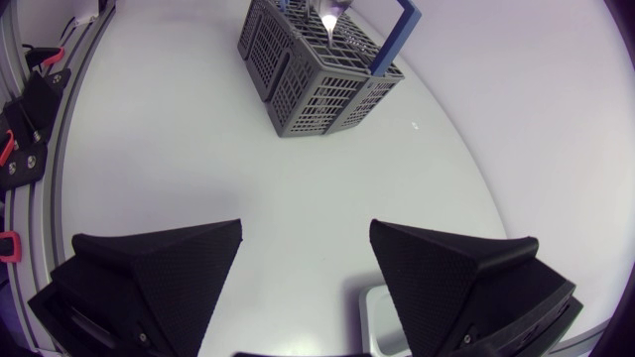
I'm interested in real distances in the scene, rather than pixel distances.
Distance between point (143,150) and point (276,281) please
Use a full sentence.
The vector from point (143,150) to point (276,281) has a length of 196 mm.
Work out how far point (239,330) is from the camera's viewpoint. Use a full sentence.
The camera is separated from point (239,330) by 156 mm.
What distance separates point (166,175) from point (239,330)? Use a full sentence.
The direct distance between point (166,175) and point (239,330) works out to 167 mm.
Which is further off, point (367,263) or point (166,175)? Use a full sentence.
Between point (367,263) and point (166,175), the object deeper in the scene is point (367,263).
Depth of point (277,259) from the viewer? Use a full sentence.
From where the picture was taken, point (277,259) is about 207 mm away.
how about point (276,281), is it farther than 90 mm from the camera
yes
